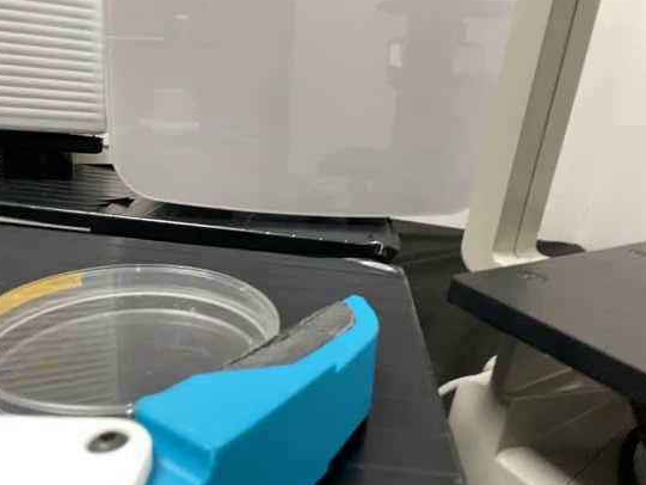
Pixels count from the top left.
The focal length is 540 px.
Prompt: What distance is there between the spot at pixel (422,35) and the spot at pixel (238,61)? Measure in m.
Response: 0.111

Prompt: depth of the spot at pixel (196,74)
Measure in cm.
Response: 31.8

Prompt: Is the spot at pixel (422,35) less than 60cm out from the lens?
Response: Yep.

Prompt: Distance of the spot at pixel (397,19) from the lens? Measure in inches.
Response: 12.7

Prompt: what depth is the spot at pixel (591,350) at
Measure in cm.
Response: 17.4

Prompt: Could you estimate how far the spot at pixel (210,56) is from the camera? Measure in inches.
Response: 12.4

